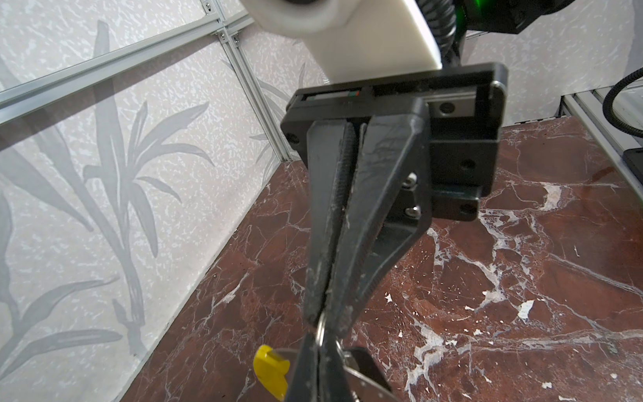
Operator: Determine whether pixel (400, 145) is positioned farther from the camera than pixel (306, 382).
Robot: Yes
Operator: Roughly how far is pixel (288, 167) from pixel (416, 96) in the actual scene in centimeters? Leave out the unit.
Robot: 69.4
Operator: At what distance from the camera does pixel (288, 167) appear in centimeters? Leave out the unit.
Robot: 79.2
